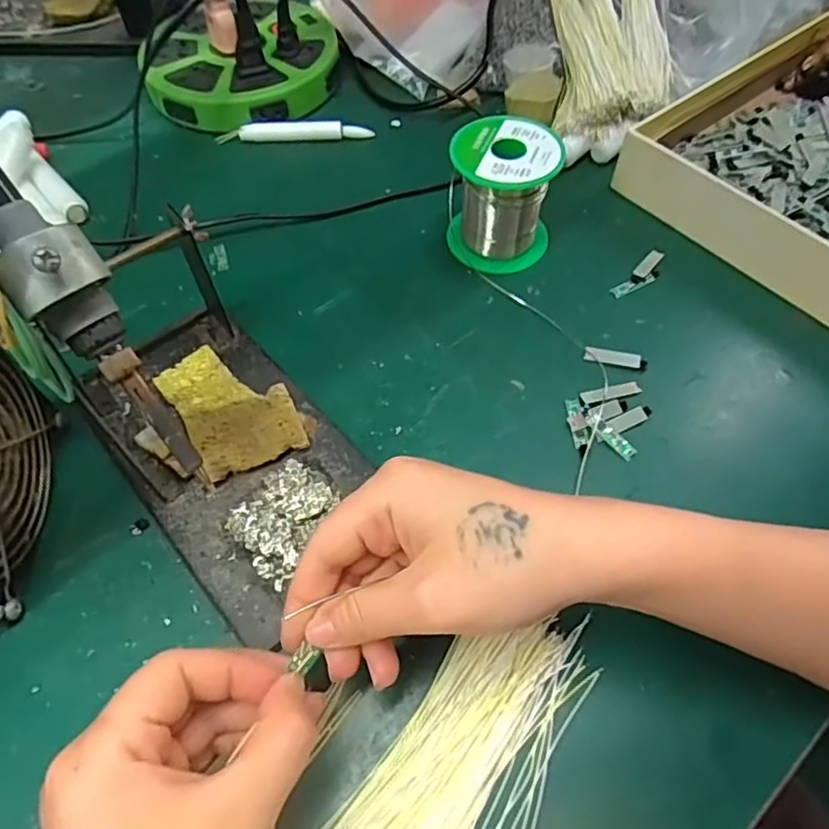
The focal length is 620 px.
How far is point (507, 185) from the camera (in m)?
0.38
